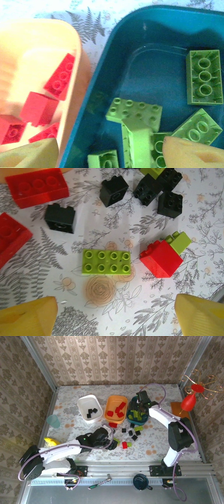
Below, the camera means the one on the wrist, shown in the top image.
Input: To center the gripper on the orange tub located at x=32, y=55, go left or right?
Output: left
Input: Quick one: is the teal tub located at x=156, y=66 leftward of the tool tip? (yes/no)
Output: no
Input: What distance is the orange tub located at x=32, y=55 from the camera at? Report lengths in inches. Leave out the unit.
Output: 10.2
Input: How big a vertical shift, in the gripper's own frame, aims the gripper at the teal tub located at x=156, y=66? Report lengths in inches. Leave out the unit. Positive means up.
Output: 0.5
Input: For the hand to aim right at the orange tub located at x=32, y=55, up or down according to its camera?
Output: up
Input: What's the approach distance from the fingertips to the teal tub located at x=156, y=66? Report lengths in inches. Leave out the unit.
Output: 5.1
